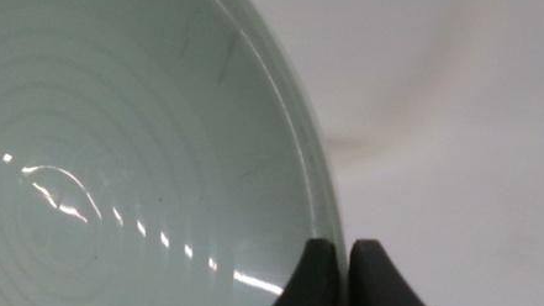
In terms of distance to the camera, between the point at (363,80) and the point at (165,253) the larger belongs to the point at (363,80).
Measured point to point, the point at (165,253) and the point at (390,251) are 6.7 inches apart.
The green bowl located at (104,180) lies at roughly 5.8 inches from the camera.
